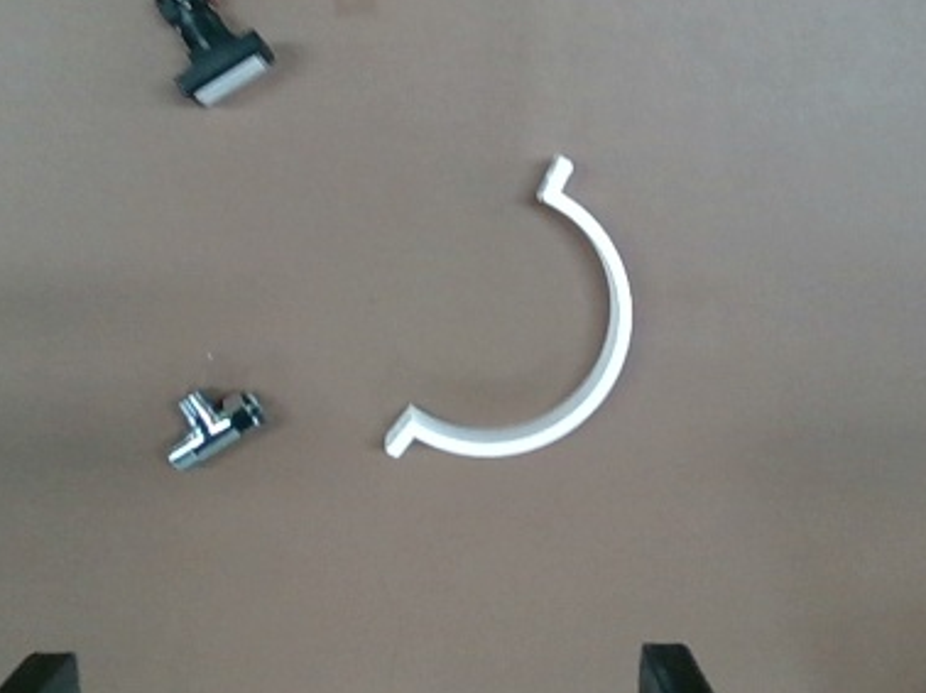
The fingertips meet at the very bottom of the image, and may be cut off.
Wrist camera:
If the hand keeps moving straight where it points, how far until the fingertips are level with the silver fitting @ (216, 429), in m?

0.369 meters

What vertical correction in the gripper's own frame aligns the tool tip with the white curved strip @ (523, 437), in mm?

down by 44 millimeters

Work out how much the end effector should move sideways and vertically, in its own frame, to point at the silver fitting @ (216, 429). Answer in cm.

left by 10.7 centimeters / down by 3.7 centimeters

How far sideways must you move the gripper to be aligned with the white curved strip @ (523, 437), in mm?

right by 67 millimeters

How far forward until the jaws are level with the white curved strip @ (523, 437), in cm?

38.2 centimeters

